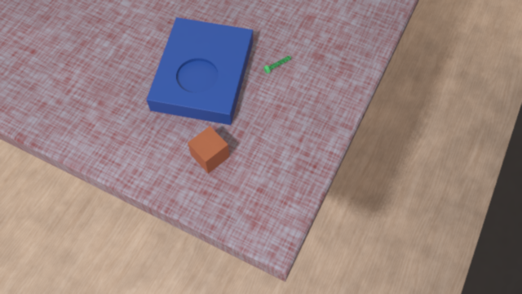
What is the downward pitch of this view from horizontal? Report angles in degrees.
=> 63
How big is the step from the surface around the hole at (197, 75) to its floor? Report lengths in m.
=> 0.005
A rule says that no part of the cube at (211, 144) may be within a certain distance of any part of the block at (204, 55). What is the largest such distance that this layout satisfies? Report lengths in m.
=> 0.019
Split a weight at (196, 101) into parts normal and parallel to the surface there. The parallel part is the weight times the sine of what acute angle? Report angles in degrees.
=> 0
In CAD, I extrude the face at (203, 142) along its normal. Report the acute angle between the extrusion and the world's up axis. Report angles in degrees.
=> 0
